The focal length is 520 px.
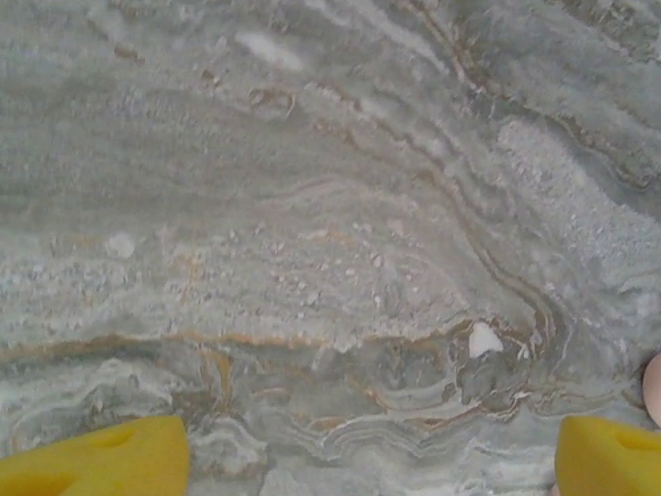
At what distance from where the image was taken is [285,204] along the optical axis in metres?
0.241

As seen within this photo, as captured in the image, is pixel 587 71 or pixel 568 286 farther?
pixel 587 71

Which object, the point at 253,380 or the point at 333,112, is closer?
the point at 253,380

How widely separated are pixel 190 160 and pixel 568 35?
0.260 m

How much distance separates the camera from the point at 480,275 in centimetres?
27.5

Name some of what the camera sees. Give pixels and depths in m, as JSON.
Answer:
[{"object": "small white chip", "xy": [483, 339], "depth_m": 0.269}]

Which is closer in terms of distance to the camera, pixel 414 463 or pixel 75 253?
pixel 75 253

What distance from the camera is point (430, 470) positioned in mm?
246

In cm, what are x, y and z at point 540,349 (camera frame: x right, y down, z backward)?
(11.7, 5.6, -28.2)

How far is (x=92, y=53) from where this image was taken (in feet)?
0.726

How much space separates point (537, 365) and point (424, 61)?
0.178 meters

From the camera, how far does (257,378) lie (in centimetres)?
22.4

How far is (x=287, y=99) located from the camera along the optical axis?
0.822 ft

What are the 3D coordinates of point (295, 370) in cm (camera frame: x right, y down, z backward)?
(-1.5, 5.4, -23.0)

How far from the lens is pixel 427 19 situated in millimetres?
290

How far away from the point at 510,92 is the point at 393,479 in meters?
0.224

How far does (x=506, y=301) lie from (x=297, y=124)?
144 mm

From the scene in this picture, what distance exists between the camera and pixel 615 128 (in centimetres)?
33.4
